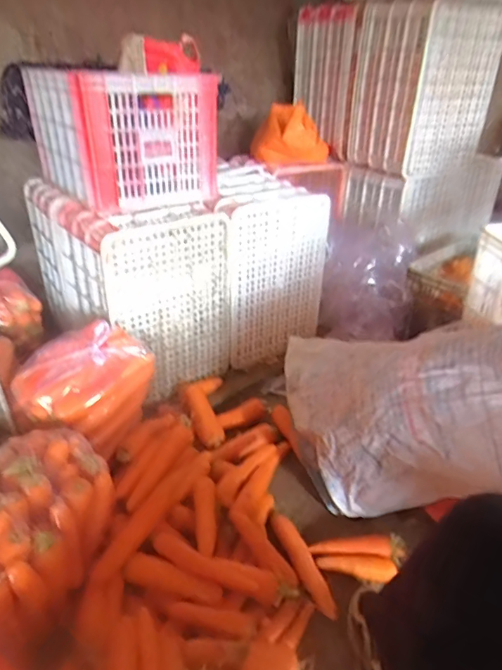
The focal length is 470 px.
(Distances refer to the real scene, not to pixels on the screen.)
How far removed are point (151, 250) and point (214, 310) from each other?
0.289m

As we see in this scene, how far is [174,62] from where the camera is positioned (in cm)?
126.6

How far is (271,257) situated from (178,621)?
978mm

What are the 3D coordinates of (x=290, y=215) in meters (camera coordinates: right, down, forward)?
(0.117, -0.352, 1.398)

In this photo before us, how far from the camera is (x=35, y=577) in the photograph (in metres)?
0.702

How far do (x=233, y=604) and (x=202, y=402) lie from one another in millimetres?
532

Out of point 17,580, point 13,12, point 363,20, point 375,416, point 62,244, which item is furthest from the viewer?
point 363,20

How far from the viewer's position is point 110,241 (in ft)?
3.547

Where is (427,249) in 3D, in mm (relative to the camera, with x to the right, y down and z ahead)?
(821, -397, 2195)

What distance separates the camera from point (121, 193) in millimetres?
1215

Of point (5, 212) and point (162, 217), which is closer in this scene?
point (162, 217)

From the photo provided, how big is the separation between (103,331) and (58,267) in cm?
45.2

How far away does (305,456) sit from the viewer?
1171 mm

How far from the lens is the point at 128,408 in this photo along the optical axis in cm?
106.4

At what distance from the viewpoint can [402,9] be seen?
7.057 ft

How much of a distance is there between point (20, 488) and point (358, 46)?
2.424m

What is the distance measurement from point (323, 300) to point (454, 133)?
995 millimetres

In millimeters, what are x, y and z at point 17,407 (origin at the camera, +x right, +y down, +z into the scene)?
(-495, 155, 1005)

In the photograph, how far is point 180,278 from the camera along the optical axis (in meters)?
1.265

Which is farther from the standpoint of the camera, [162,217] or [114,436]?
[162,217]

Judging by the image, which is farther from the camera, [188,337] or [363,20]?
[363,20]

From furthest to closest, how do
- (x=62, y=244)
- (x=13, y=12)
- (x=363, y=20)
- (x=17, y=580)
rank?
(x=363, y=20) → (x=13, y=12) → (x=62, y=244) → (x=17, y=580)

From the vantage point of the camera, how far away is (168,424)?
1.186 meters
